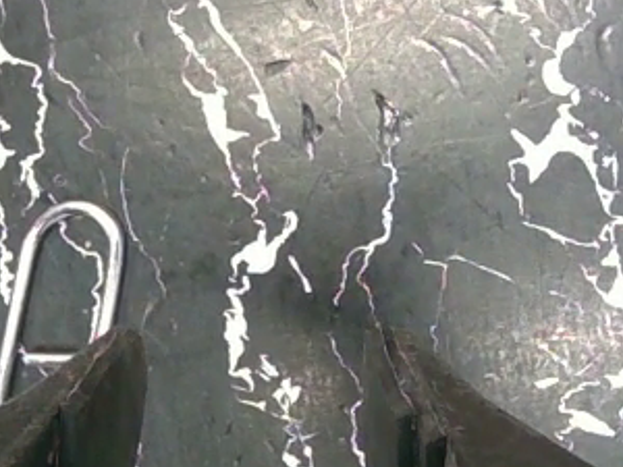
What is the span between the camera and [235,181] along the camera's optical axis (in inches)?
9.78

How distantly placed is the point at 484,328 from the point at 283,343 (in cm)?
5.6

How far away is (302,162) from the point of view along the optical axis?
246 mm

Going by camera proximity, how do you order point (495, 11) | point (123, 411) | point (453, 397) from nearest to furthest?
point (453, 397) → point (123, 411) → point (495, 11)

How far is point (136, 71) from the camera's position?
0.247 m

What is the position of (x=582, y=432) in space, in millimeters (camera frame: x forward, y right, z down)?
(249, 75, 55)

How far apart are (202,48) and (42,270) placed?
0.078 m

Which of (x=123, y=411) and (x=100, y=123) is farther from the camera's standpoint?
(x=100, y=123)

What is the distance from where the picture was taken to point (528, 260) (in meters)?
0.244

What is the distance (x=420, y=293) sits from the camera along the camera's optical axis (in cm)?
24.8

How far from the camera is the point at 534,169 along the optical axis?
0.793 feet

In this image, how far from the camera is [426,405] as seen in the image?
0.344 feet

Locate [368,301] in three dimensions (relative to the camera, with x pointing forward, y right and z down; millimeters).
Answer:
(249, 16, 19)

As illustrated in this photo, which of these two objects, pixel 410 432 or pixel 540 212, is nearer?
pixel 410 432

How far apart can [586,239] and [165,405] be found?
0.413 ft

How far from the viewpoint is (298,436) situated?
0.255 metres

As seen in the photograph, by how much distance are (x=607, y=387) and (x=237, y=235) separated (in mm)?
110

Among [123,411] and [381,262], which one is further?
[381,262]

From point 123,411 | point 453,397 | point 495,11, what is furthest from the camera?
point 495,11

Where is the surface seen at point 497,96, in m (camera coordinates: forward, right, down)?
(0.240, 0.049, -0.036)

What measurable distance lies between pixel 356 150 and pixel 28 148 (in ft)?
0.301

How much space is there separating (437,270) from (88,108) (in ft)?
0.348

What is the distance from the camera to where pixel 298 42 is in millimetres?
243
